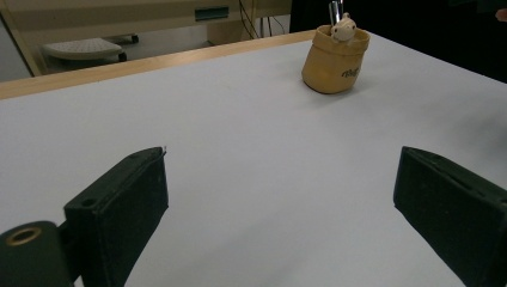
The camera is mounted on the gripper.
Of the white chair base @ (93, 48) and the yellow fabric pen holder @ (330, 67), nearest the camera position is the yellow fabric pen holder.
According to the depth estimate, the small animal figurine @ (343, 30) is 0.31 m from the camera.
